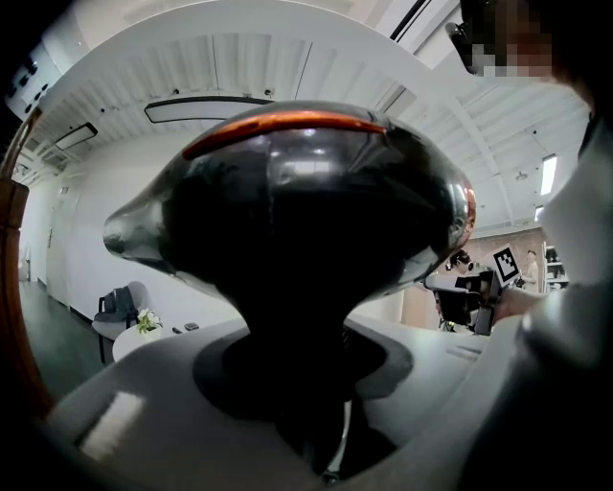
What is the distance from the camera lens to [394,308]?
1650 mm

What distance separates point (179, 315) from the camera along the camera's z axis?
0.99 metres

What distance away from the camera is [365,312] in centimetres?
157.4

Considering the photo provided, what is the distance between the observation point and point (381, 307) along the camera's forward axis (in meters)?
1.62

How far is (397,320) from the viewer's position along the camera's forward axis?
5.307 ft
